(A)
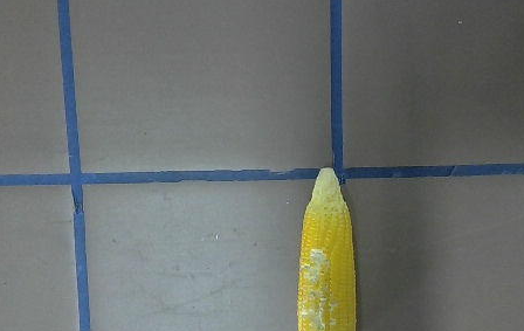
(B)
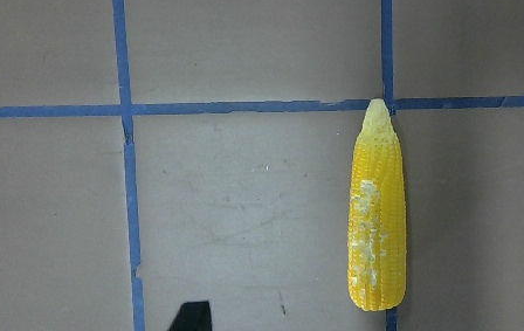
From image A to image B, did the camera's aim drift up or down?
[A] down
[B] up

A

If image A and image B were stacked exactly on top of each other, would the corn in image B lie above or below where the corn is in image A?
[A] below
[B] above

B

